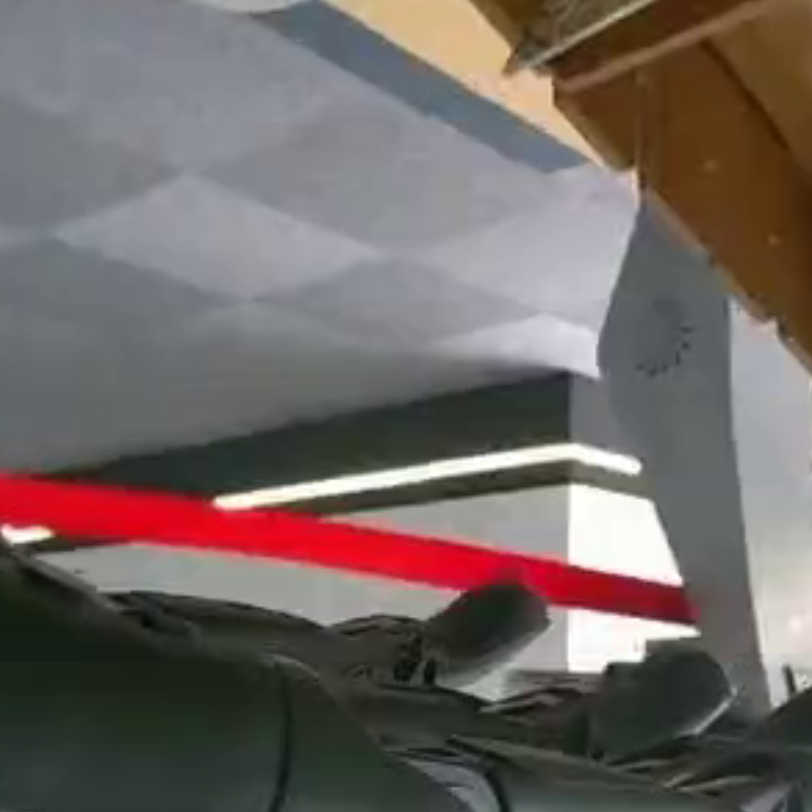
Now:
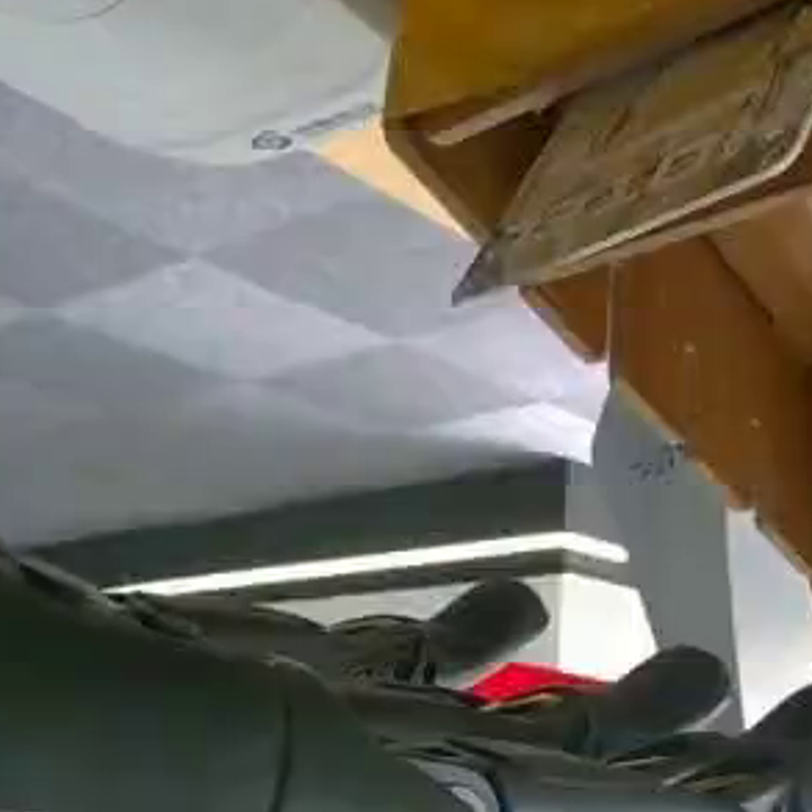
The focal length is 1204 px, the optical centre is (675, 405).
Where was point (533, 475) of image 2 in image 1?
[538, 387]
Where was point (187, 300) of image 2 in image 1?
[189, 220]
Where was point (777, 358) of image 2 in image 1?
[792, 182]
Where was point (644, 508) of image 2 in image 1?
[651, 406]
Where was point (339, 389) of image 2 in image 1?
[342, 307]
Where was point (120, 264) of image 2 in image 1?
[118, 185]
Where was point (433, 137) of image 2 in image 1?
out of view
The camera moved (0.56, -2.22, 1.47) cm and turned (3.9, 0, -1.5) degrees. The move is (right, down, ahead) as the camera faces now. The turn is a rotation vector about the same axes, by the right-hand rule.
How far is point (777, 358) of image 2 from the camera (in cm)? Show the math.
In image 1: (792, 182)
Lens distortion: small
Without the rotation = (792, 182) rotated by (-3.9, 0, 1.5) degrees = (795, 269)
Shift in y = 269 - 358 = -89 px
Pixels from centre = 269 - 405 = -136 px
Depth = (focal length * move down - pixels from centre * move ahead) / shift = (1204 * (-2.22) - (-136) * 1.47) / (-89) = (-2672.88 - (-199.92)) / (-89) = -2472.96 / (-89) = 27.8 cm
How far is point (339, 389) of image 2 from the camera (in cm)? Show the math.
In image 1: (342, 307)
Lens distortion: small
Without the rotation = (342, 307) rotated by (-3.9, 0, 1.5) degrees = (345, 381)
Shift in y = 381 - 389 = -8 px, too small to triangulate
Estimated depth: about 274.5 cm
